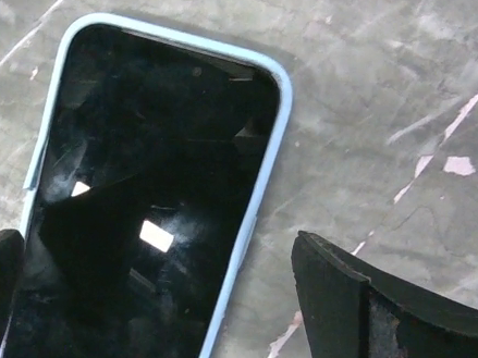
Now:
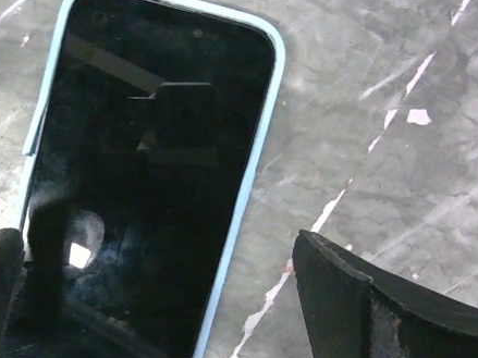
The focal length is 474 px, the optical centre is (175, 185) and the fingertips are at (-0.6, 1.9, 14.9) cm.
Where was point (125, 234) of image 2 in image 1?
[121, 269]
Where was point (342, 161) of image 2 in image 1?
[363, 211]
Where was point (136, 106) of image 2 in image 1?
[131, 145]
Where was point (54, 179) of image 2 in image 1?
[54, 210]
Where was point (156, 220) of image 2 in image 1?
[151, 258]
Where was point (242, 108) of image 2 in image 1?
[242, 149]
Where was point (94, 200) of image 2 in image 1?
[91, 231]
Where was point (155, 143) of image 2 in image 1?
[149, 181]
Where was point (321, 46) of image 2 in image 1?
[342, 82]
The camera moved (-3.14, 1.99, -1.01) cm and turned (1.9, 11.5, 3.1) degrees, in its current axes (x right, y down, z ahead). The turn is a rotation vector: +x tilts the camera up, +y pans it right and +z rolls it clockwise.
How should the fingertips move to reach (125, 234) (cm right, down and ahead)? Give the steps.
Match in image 1: (121, 269)
Lens distortion: small
Corrected for the turn = (121, 269) rotated by (-1.9, -11.5, -3.1) degrees = (26, 295)
Parallax in x = 26 - 125 = -99 px
Pixels from centre = 26 - 175 = -149 px
Depth = (focal length * move right - pixels from centre * move ahead) / parallax = (474 * (-3.14) - (-149) * (-1.01)) / (-99) = (-1488.36 - 150.49) / (-99) = -1638.85 / (-99) = 16.6 cm
Right of the camera = (x - centre x) * depth / focal length = (125 - 175) * 16.6 / 474 = -1.8 cm
Down from the camera = (y - centre y) * depth / focal length = (234 - 185) * 16.6 / 474 = 1.7 cm
From the fingertips = (right, down, depth) - fingertips = (-1.8, 1.7, 16.6) - (-0.6, 1.9, 14.9) = (-1.2, -0.2, 1.7) cm
Would closing now pinch that exact spot? maybe
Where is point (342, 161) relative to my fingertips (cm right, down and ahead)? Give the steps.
Match in image 1: (363, 211)
Lens distortion: small
Corrected for the turn = (363, 211) rotated by (-1.9, -11.5, -3.1) degrees = (261, 218)
Parallax in x = 261 - 342 = -81 px
Pixels from centre = 261 - 175 = 86 px
Depth = (focal length * move right - pixels from centre * move ahead) / parallax = (474 * (-3.14) - 86 * (-1.01)) / (-81) = (-1488.36 - (-86.86)) / (-81) = -1401.5 / (-81) = 17.3 cm
Right of the camera = (x - centre x) * depth / focal length = (342 - 175) * 17.3 / 474 = 6.1 cm
Down from the camera = (y - centre y) * depth / focal length = (161 - 185) * 17.3 / 474 = -0.9 cm
From the fingertips = (right, down, depth) - fingertips = (6.1, -0.9, 17.3) - (-0.6, 1.9, 14.9) = (6.7, -2.8, 2.4) cm
Would closing now pinch that exact spot? no
